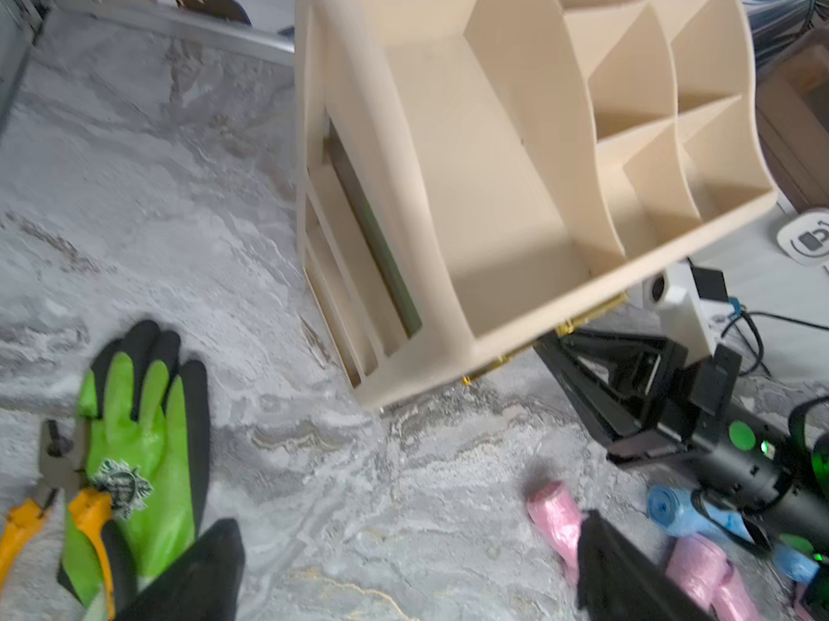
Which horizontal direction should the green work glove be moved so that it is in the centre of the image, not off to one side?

right

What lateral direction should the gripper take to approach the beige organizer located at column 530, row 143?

right

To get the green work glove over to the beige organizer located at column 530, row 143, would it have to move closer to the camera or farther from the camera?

closer

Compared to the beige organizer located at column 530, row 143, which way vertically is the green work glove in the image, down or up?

down

